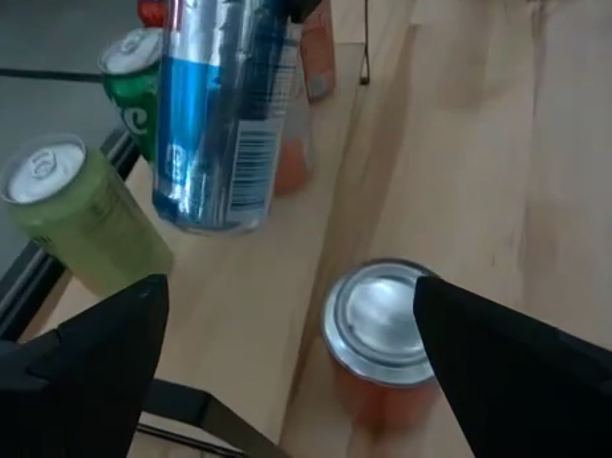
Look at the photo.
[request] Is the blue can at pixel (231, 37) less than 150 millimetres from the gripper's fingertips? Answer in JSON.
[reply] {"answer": true}
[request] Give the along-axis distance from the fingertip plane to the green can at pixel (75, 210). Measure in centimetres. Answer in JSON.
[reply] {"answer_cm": 13.5}
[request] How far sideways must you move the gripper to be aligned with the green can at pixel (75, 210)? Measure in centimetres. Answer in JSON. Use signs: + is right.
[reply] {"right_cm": -11.4}
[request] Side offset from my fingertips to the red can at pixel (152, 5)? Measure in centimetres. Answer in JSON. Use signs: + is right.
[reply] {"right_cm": -9.7}
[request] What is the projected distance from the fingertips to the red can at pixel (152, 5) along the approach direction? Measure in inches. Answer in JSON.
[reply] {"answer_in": 11.5}
